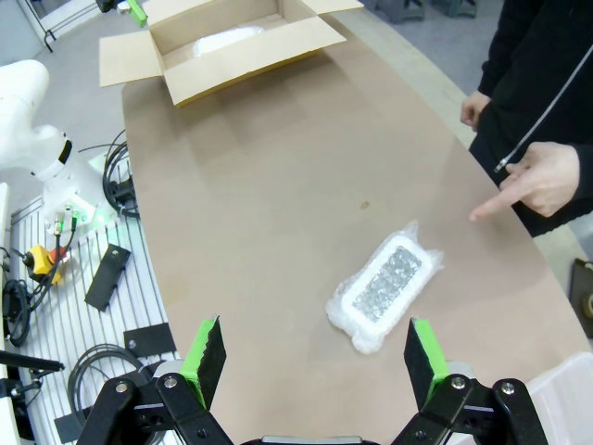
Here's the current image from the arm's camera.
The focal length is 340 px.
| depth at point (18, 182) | 175 cm |
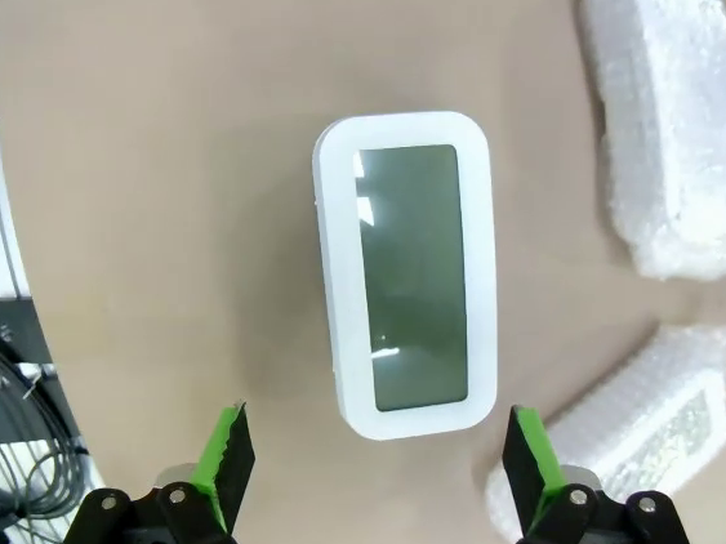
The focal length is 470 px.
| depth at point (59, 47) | 19 cm |
